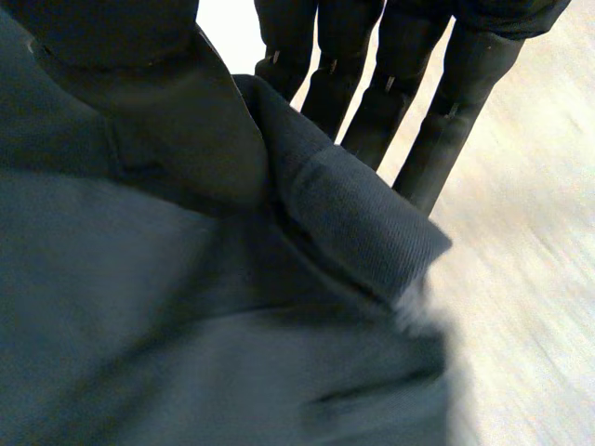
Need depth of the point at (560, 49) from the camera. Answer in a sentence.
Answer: From the look of it, the point at (560, 49) is 63.4cm from the camera.
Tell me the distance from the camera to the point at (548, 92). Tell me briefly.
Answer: The camera is separated from the point at (548, 92) by 62.2cm.
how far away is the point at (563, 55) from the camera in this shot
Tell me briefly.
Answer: The point at (563, 55) sits 63.0cm from the camera.
